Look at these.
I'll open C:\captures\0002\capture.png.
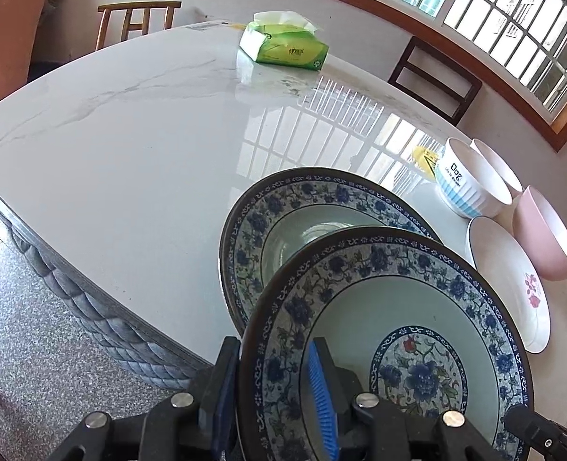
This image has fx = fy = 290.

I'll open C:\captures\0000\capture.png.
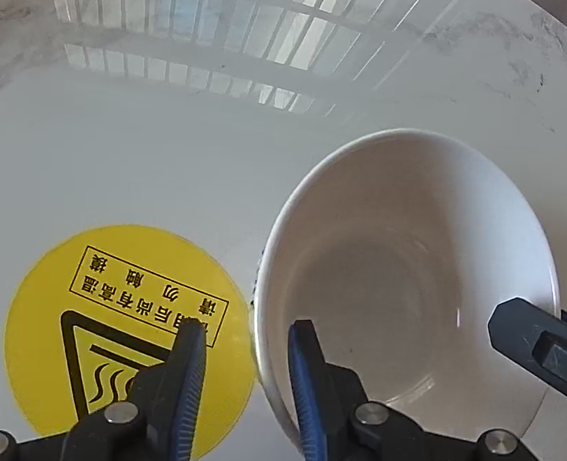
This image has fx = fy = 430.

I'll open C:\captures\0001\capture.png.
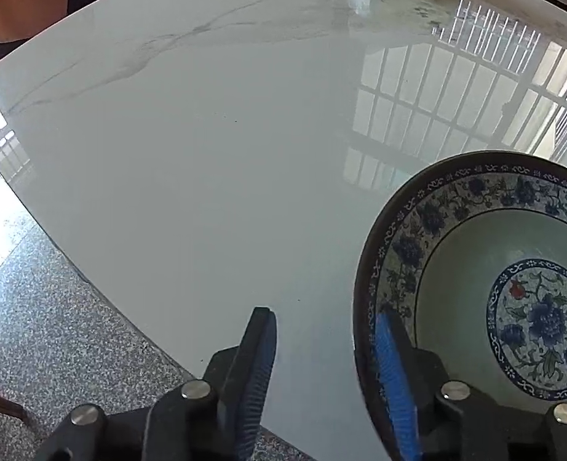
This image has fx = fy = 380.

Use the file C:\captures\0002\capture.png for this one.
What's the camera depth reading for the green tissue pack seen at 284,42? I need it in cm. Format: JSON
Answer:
{"estimate_cm": 41.4}
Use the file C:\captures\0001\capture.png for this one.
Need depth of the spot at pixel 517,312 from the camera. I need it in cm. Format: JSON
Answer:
{"estimate_cm": 14.7}
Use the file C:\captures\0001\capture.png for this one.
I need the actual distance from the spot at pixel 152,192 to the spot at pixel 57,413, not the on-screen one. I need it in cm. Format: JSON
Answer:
{"estimate_cm": 86.0}
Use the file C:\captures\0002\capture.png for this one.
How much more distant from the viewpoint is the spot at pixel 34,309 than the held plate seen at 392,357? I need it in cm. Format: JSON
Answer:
{"estimate_cm": 50.8}
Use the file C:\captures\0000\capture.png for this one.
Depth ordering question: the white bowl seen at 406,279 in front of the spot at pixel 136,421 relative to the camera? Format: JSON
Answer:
{"estimate": false}
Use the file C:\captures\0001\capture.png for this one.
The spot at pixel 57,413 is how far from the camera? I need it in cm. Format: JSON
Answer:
{"estimate_cm": 72.2}
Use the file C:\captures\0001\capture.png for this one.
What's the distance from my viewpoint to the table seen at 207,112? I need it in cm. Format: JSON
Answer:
{"estimate_cm": 22.6}
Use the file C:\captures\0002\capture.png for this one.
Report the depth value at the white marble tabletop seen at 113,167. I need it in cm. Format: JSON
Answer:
{"estimate_cm": 20.9}
